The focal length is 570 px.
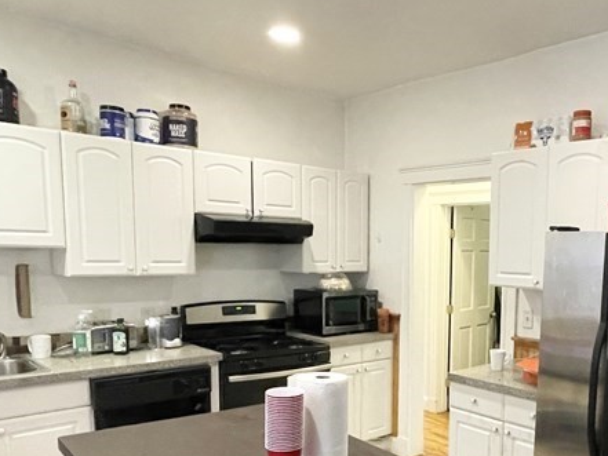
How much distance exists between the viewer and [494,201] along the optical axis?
3.01 meters

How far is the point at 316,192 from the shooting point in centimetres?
425

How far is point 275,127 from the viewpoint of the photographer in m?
4.44

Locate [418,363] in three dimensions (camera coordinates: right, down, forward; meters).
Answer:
(0.87, 1.02, 4.07)

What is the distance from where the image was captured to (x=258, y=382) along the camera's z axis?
352 centimetres

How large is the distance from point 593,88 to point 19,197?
2.99 m

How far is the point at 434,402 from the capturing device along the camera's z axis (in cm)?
493

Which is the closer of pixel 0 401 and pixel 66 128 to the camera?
pixel 0 401

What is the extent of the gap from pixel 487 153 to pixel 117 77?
222 centimetres

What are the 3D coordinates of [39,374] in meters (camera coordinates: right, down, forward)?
(-1.19, 0.72, 2.99)

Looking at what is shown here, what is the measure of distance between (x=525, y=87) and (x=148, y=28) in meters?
2.11

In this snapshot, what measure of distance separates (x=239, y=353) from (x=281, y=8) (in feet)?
6.20

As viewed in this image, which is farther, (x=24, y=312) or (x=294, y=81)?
(x=294, y=81)

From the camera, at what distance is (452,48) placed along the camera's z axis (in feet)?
11.0

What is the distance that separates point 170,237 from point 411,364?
72.6 inches

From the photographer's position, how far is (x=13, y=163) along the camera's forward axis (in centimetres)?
331

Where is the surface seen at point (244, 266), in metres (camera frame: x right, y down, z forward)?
(-0.36, 0.31, 4.31)

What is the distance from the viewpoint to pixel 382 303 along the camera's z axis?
14.2ft

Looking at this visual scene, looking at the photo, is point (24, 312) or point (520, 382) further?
point (24, 312)

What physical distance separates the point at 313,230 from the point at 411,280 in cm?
79

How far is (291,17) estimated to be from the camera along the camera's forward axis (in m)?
3.14

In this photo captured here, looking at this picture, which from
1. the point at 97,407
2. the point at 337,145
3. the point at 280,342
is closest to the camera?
the point at 97,407

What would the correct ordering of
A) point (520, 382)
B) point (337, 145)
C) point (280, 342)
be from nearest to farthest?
point (520, 382) < point (280, 342) < point (337, 145)
